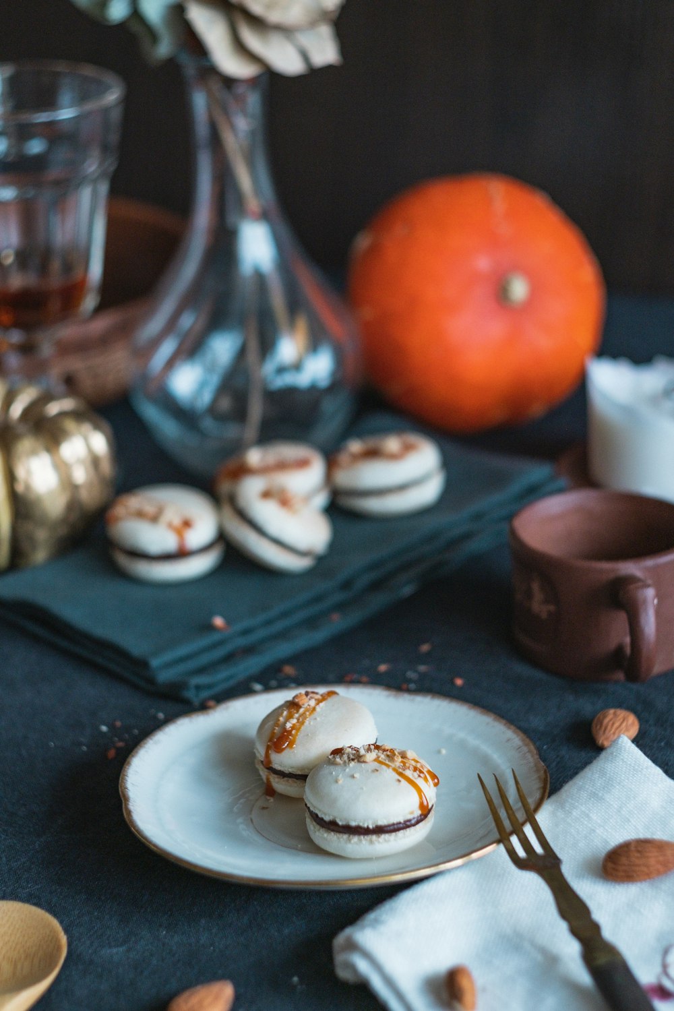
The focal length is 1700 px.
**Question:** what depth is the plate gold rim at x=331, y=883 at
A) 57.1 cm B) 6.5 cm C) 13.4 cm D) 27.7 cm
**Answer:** A)

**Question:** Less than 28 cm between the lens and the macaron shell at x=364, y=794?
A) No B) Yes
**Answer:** A)

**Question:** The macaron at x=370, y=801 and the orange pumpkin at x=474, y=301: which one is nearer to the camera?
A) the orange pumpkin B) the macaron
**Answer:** B)

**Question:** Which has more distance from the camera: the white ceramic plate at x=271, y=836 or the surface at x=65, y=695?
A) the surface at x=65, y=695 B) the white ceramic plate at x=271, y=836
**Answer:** A)

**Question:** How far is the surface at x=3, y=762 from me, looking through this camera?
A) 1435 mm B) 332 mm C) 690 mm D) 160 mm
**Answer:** C)

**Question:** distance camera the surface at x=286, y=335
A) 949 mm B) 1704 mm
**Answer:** A)

